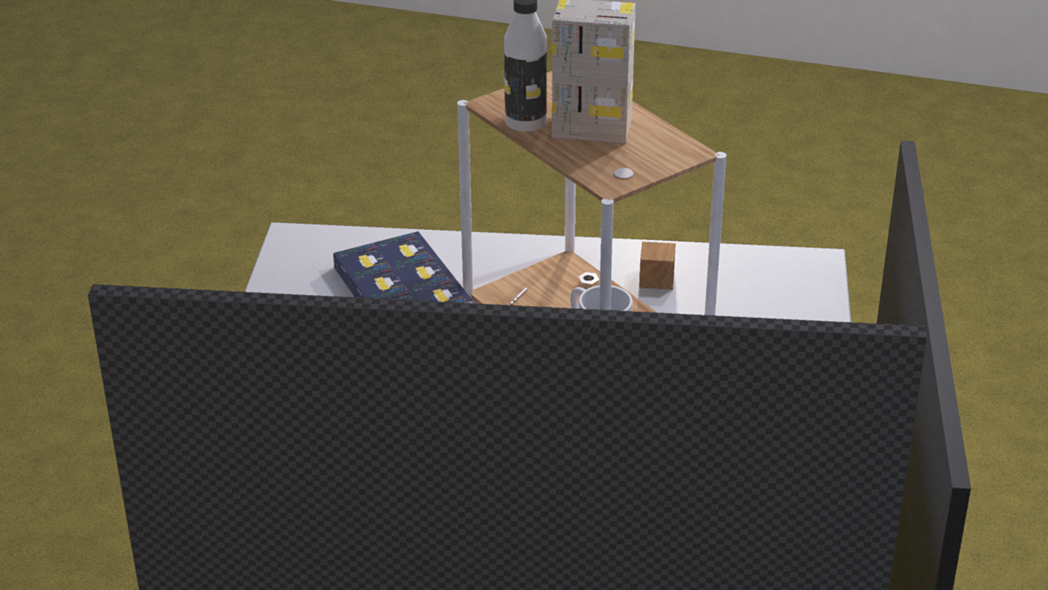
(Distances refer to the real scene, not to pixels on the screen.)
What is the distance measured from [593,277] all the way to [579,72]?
0.409 metres

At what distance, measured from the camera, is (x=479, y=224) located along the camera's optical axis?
4278 mm

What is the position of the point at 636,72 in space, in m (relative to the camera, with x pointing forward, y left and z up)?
(4.893, -0.302, 0.598)

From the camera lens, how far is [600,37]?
224.7 centimetres

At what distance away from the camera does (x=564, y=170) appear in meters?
2.276

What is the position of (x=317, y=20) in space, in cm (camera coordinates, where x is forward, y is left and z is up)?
(515.4, 58.3, 77.6)

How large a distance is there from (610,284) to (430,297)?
360 mm

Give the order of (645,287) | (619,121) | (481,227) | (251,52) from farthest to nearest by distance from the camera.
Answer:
(251,52) > (481,227) > (645,287) > (619,121)

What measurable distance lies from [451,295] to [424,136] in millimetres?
2108

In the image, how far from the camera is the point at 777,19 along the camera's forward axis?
488.9 cm

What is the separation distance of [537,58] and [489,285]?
42.4cm

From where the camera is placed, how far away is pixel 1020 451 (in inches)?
141.54

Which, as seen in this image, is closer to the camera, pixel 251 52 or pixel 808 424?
pixel 808 424

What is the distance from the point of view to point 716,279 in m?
2.408

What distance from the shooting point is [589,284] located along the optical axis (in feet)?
8.486

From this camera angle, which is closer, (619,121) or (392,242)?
(619,121)

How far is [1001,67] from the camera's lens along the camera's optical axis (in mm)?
4783
